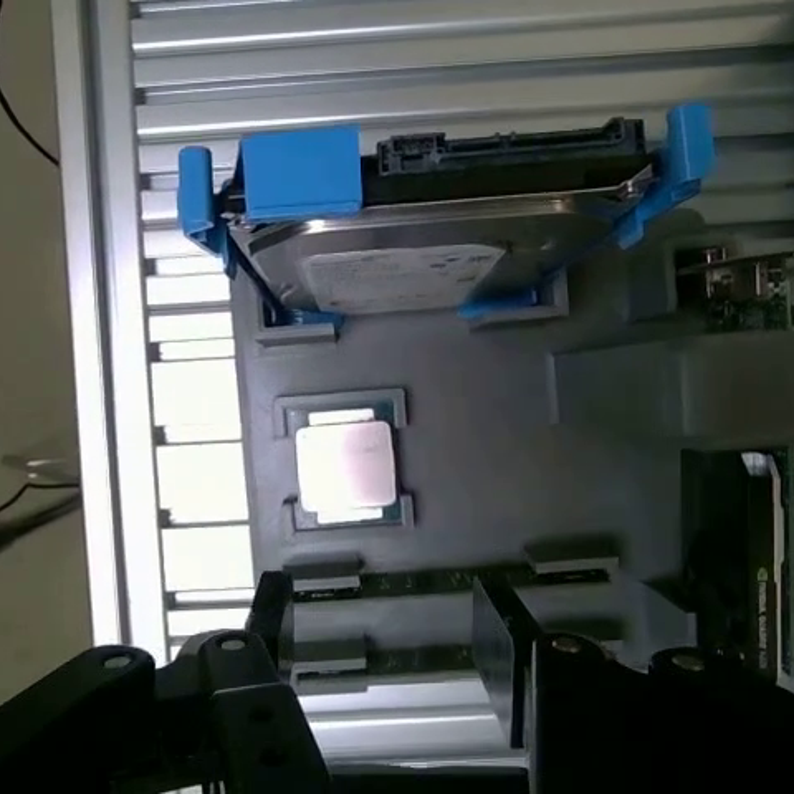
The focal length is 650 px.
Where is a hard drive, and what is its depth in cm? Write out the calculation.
Pixel: (435, 250)
Edge pixels: (233, 238), (628, 207)
Apparent span = √((628 − 233)² + (238 − 207)²) = 396 px
Physical span ≈ 9.7 cm
Depth = focal length × physical span / apparent span = 650 × 9.7 / 396 = 15.9 cm
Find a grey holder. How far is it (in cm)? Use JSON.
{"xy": [467, 447], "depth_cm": 29.4}
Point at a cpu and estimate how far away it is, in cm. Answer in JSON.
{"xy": [346, 463], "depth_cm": 28.2}
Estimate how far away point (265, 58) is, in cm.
30.1
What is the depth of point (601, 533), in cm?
29.2
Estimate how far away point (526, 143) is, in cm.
14.6
